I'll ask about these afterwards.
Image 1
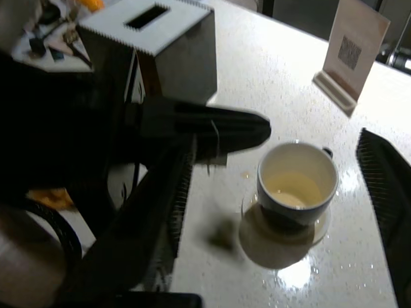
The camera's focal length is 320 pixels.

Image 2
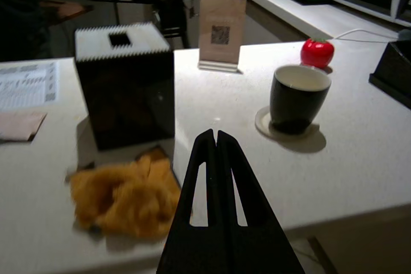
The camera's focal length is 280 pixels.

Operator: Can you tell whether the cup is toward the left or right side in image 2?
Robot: Right.
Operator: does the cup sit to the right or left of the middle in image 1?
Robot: Right.
